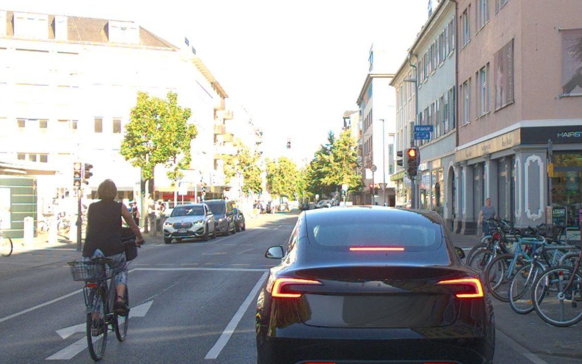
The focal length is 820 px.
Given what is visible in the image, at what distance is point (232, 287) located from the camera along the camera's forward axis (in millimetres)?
14918

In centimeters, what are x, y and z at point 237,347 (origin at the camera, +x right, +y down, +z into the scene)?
(-56, 167, 872)

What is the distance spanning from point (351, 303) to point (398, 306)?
1.08 feet

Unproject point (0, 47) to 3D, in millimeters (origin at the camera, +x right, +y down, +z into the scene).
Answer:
(-27264, -12069, 79726)

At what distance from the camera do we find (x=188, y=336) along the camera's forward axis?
31.2 feet

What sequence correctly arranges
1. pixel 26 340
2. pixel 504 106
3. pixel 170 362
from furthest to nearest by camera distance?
pixel 504 106 > pixel 26 340 > pixel 170 362

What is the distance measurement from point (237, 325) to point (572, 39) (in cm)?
1976

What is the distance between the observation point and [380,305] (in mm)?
5683

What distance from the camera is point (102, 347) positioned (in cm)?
809

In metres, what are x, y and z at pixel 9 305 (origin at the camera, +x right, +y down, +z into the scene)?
(-4.43, 1.87, 13.30)

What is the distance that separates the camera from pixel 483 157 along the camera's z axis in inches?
1301

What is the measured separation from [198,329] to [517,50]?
2087 cm

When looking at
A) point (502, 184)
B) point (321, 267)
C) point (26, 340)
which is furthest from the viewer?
point (502, 184)

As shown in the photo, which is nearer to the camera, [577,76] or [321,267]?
[321,267]

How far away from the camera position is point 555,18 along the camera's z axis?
87.5ft

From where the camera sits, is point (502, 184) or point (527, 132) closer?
point (527, 132)

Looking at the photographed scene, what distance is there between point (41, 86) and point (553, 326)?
77234 mm

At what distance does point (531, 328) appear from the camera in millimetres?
9673

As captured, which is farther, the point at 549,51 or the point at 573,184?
the point at 573,184

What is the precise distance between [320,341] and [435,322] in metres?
0.81

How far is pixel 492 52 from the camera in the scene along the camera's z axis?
31.6 m

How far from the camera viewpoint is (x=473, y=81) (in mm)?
35465

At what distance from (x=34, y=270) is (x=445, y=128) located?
26.0 meters
